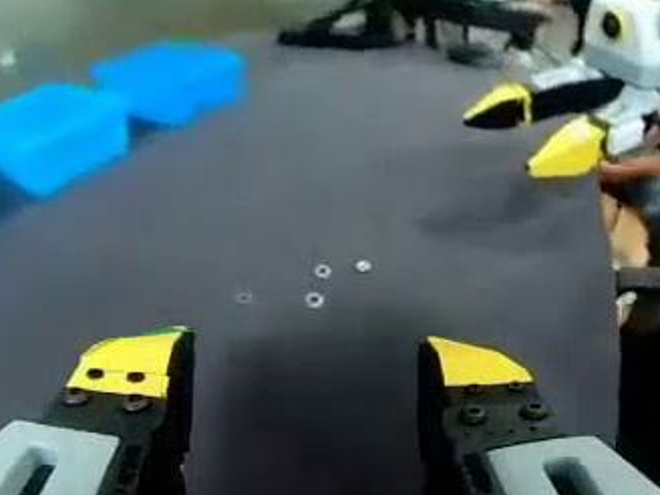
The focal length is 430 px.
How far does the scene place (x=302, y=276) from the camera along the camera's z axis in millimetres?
248

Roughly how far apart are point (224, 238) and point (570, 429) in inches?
9.04

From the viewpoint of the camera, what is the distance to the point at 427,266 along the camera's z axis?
0.255 meters

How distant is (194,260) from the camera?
0.840ft

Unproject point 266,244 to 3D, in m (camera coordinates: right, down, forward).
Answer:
(-0.040, -0.002, 0.270)

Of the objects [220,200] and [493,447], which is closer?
[493,447]

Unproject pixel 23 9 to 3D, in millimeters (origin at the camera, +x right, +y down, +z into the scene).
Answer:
(-431, -307, 409)

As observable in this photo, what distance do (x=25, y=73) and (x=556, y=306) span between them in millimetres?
673

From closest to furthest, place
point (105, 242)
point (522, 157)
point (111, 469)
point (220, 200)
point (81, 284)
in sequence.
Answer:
point (111, 469) < point (81, 284) < point (105, 242) < point (220, 200) < point (522, 157)

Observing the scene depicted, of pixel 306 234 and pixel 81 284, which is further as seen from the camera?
pixel 306 234

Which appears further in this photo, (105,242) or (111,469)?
(105,242)

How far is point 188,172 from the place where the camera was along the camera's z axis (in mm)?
343

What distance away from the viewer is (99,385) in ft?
0.251

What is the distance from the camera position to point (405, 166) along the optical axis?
1.159ft

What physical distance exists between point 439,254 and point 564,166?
98 mm

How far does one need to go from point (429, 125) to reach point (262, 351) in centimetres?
31.3

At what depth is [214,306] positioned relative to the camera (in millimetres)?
227

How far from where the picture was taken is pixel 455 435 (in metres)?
0.073

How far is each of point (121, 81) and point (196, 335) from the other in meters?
0.351

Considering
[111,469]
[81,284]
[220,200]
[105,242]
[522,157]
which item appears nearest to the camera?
[111,469]

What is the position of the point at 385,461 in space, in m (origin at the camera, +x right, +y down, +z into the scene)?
(0.023, 0.090, 0.160)

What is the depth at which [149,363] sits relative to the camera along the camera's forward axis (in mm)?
87

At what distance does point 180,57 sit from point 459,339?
0.482 metres
